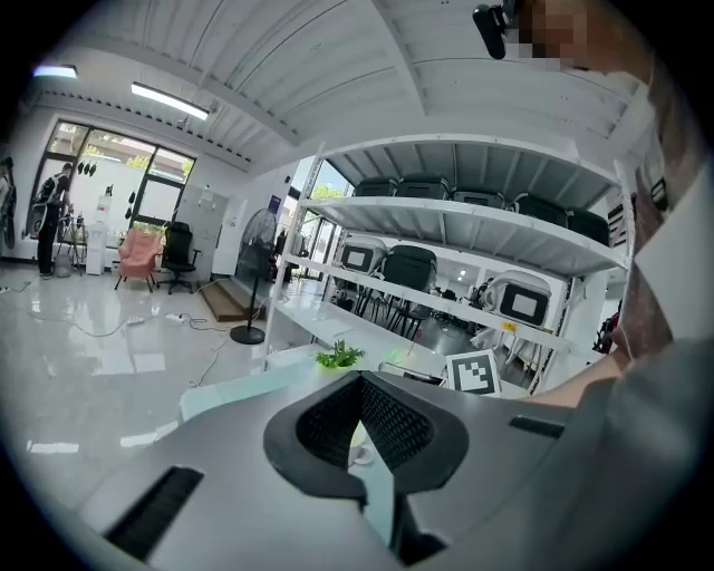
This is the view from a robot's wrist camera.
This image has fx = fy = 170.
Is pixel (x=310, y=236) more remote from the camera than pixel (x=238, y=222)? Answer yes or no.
Yes.

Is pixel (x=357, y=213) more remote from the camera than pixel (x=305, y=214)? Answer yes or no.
No.

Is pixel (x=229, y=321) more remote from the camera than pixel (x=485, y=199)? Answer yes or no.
Yes.

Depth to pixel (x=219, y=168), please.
Around 255cm.

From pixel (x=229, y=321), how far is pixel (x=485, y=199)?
Around 281cm.

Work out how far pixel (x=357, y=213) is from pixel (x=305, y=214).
Around 455cm.

